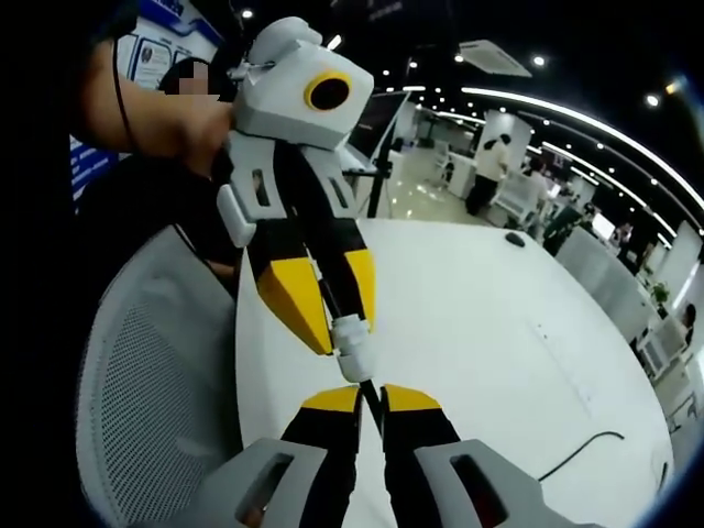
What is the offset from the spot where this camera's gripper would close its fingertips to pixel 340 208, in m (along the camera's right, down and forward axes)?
(-0.018, -0.102, 0.015)

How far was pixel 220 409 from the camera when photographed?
0.688ft

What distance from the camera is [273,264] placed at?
0.314 feet

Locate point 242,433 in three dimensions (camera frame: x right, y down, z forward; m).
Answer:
(-0.137, 0.183, 0.193)

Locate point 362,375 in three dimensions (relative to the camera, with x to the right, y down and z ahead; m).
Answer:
(0.000, 0.049, 0.105)

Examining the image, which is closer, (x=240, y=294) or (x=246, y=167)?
(x=246, y=167)

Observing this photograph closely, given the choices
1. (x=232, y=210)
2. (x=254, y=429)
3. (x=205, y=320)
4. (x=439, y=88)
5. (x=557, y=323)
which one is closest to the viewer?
(x=232, y=210)

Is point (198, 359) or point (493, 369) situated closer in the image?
point (198, 359)

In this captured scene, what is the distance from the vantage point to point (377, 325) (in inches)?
14.52

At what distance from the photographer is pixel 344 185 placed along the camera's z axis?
0.152 m

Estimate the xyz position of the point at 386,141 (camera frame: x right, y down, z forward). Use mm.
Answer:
(77, -424, 659)

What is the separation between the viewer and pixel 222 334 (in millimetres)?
290

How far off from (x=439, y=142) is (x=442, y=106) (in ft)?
5.932

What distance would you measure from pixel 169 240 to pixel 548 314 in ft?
2.667

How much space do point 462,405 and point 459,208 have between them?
3890mm

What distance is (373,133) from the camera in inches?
23.03

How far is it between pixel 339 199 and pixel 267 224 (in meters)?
0.061

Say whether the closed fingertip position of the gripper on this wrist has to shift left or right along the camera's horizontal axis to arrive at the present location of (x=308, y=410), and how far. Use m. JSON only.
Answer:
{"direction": "left", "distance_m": 0.024}

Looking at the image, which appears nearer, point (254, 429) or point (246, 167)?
point (246, 167)

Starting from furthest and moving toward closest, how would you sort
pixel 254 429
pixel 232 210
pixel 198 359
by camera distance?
pixel 198 359 > pixel 254 429 > pixel 232 210

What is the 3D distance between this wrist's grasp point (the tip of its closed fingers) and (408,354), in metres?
0.225

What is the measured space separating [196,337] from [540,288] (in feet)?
2.760

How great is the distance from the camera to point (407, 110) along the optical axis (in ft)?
15.442

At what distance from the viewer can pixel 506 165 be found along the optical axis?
265.4 centimetres

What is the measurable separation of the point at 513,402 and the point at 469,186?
429.4 cm

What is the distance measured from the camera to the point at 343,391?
0.093 metres

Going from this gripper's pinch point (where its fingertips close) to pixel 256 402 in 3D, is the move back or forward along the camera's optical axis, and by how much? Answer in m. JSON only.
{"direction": "forward", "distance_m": 0.105}
